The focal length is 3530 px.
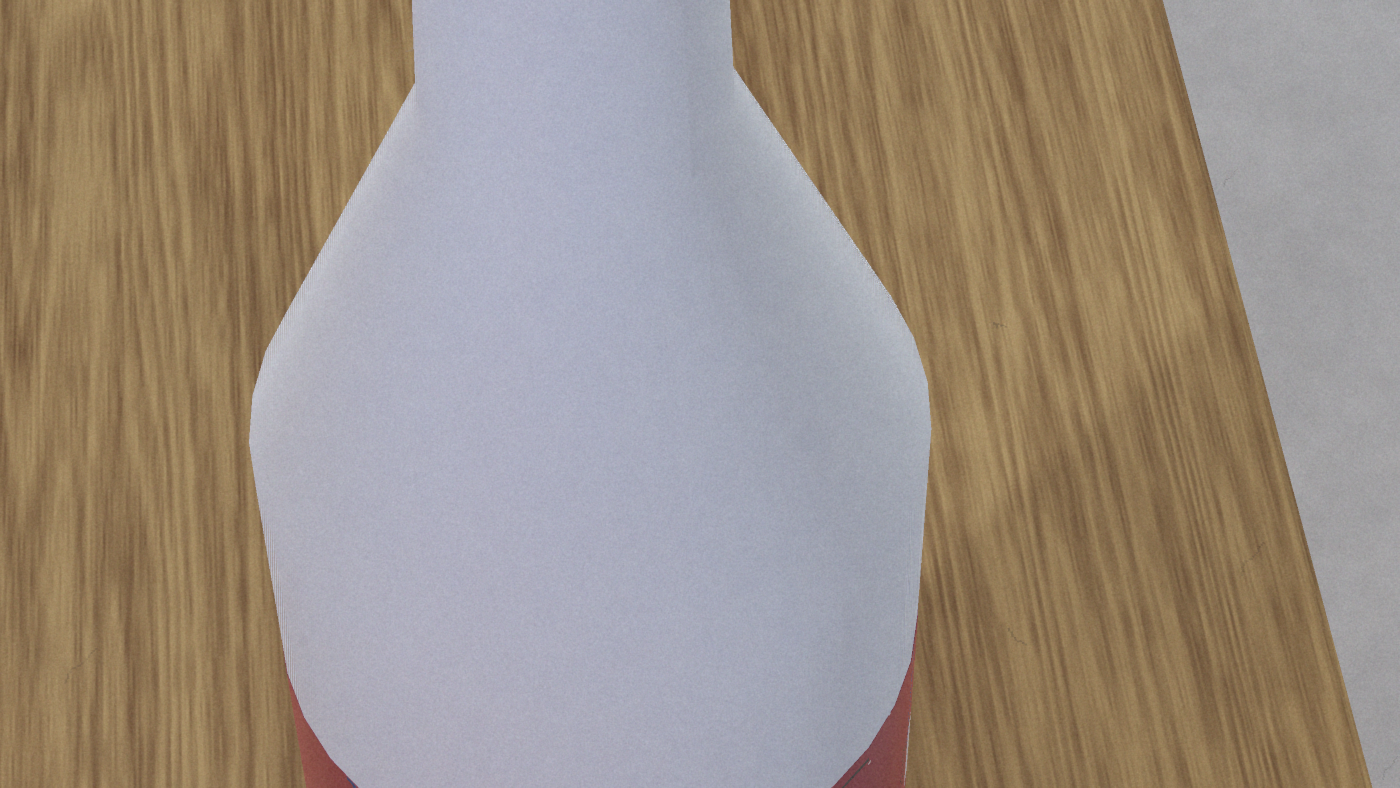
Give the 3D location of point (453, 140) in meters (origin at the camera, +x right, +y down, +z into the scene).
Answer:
(-0.024, -0.025, 0.343)

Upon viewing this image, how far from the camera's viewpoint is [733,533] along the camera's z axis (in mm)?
366

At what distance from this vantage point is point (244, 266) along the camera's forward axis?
2.142ft

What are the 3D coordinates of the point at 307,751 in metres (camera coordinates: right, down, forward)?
(-0.047, 0.042, 0.419)

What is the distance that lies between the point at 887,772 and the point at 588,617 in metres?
0.069

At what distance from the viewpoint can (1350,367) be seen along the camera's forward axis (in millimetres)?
1591

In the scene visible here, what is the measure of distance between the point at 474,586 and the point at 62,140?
329 mm

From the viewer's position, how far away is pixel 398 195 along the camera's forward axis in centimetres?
35.6

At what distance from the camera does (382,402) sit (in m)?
0.364

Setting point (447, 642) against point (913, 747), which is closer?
point (447, 642)

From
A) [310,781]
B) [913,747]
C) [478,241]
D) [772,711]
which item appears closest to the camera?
[478,241]

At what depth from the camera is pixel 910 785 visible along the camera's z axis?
582 millimetres

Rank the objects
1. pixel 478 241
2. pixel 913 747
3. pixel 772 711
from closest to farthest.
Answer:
pixel 478 241
pixel 772 711
pixel 913 747

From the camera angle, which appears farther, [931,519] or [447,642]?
[931,519]

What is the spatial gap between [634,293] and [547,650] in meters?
0.042

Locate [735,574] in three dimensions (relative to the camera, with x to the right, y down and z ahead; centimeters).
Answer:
(0.4, 1.9, 36.8)

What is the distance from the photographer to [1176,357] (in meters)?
0.638

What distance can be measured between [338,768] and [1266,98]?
1338 millimetres

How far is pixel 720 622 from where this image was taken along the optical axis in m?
0.369

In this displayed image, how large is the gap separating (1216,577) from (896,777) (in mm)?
190

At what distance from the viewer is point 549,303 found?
0.349 meters

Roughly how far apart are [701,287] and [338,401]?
43mm
